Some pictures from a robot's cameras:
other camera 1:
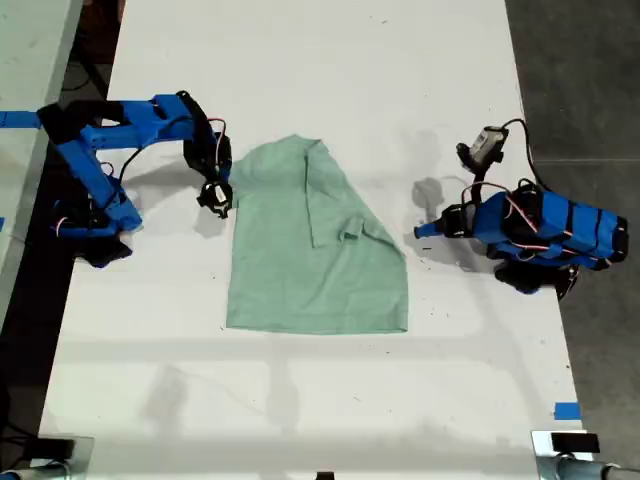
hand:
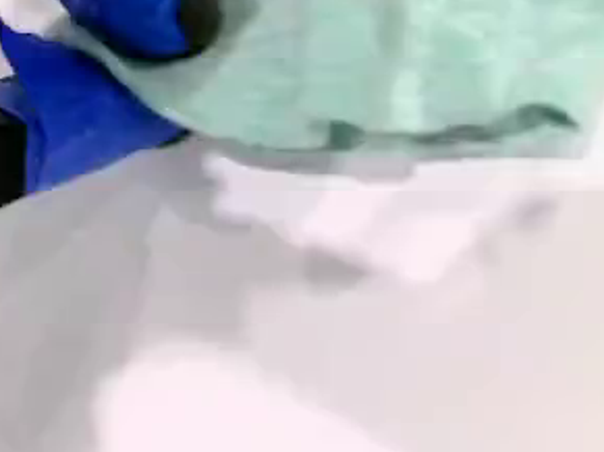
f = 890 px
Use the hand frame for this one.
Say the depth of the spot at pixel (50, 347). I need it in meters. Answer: 0.148 m
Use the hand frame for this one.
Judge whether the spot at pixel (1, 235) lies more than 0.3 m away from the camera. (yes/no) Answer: no
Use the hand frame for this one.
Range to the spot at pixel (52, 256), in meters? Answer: 0.148 m
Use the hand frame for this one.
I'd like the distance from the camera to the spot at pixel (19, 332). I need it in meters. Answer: 0.152 m
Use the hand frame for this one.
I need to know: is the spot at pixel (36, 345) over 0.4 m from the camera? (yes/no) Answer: no
